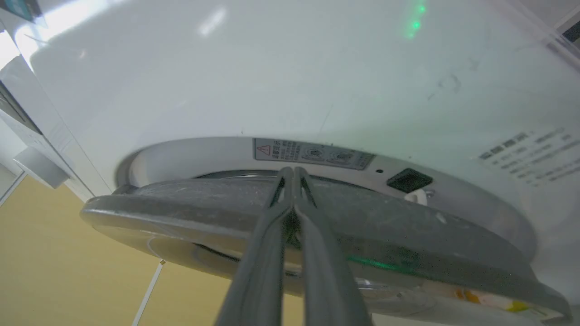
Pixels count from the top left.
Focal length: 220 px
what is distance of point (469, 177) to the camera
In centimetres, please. Roughly 11.5 cm
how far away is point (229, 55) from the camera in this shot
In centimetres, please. Roughly 8.1 cm
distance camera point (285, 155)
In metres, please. Roughly 0.158 m
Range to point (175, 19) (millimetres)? Roughly 74 mm
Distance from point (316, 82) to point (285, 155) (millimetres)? Roughly 80 mm
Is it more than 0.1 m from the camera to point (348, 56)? No
